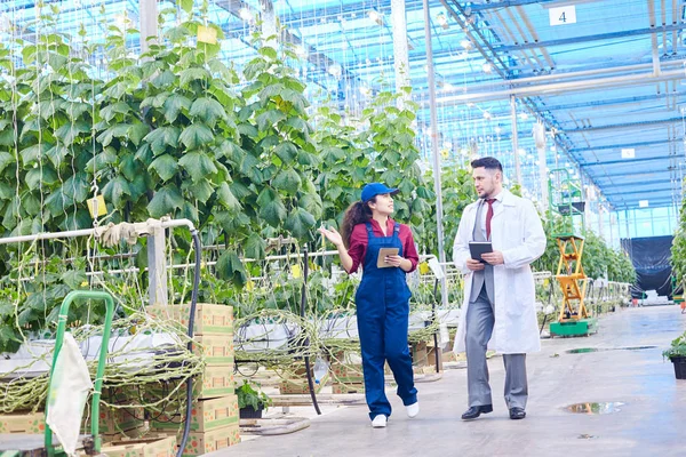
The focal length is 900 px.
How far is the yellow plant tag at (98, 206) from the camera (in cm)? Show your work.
Opposite edges: (94, 196), (100, 217)
Actual span ~ 10.1 cm
Span in pixels = sqrt((100 - 94)**2 + (217 - 196)**2) = 22 px
Depth = focal length * actual span / span in pixels = 900 * 10.1 / 22 = 413.2 cm
